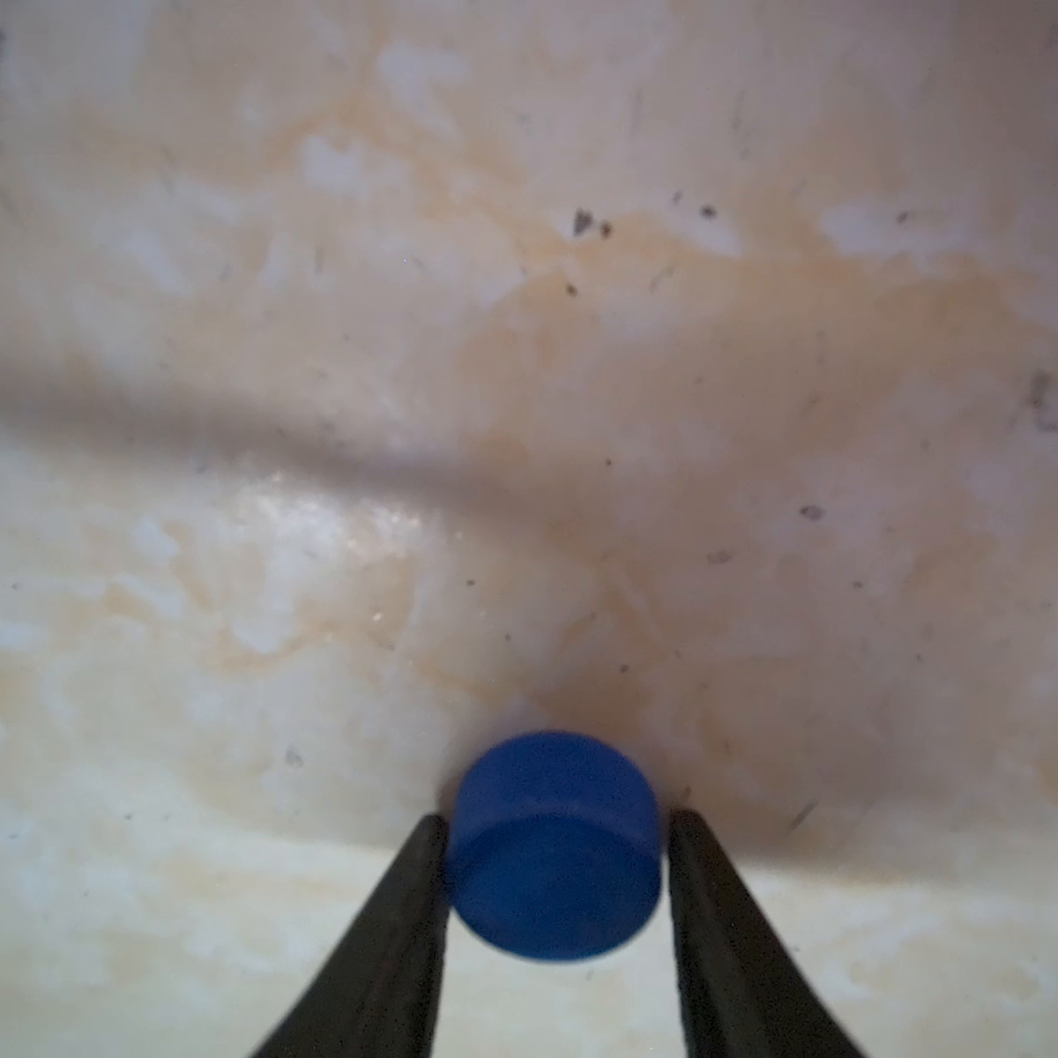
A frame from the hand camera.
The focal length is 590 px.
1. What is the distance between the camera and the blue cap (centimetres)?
The blue cap sits about 8.3 cm away.
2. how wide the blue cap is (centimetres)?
Best guess: 3.0 cm.
